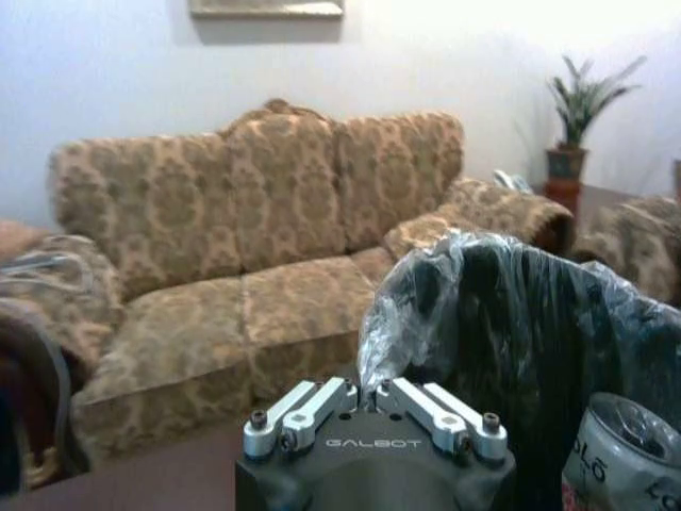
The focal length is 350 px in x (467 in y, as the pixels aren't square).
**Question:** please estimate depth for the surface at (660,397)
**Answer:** 0.222 m

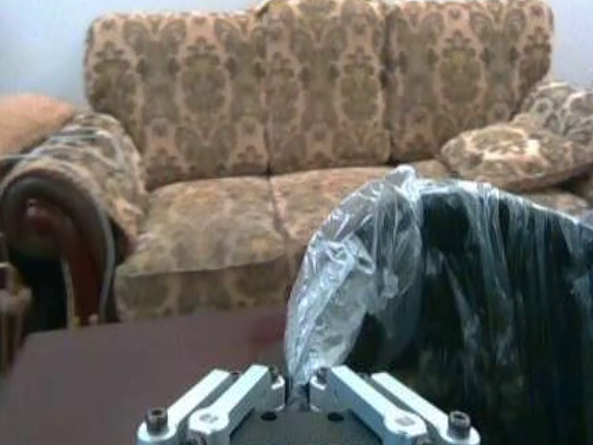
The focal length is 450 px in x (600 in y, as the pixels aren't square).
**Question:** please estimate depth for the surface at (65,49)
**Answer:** 1.977 m

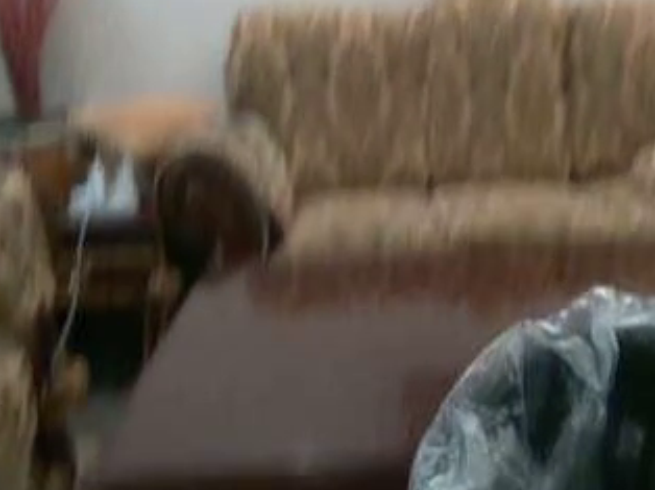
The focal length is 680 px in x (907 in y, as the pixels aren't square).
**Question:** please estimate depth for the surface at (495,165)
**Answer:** 2.518 m

